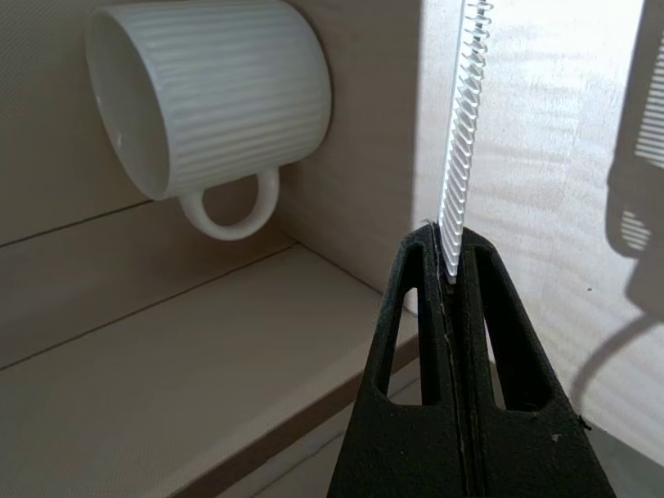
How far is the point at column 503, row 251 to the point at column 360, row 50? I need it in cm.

Looks like 12.2 cm.

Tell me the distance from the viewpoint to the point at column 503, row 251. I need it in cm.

23.7 cm, roughly.

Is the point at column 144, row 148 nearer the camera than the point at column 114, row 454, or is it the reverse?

The point at column 114, row 454 is closest.

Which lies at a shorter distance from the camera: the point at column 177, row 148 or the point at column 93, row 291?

The point at column 177, row 148, it seems.

